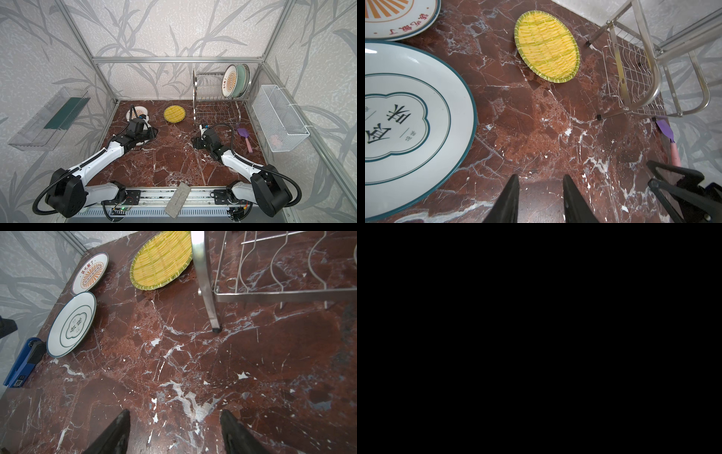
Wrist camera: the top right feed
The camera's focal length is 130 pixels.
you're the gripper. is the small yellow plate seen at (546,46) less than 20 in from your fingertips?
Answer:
Yes
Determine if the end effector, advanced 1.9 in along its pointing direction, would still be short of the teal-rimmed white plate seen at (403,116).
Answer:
Yes
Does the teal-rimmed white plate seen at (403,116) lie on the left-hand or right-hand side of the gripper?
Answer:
It's left for the teal-rimmed white plate seen at (403,116).
